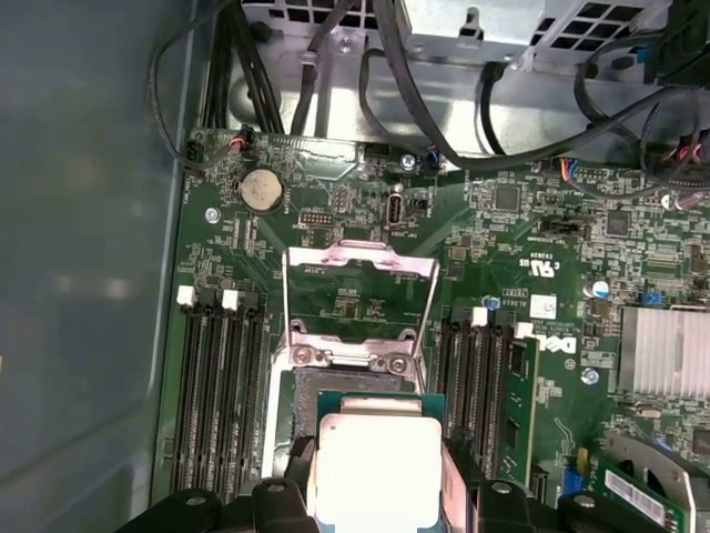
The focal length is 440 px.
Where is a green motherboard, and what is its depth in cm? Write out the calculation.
Pixel: (553, 261)
Edge pixels: (170, 317), (623, 321)
Apparent span = sqrt((623 - 170)**2 + (321 - 317)**2) = 453 px
True span ~ 22.7 cm
Depth = focal length * true span / apparent span = 440 * 22.7 / 453 = 22.0 cm
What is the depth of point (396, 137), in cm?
23.7
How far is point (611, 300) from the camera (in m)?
0.223
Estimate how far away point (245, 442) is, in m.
0.214
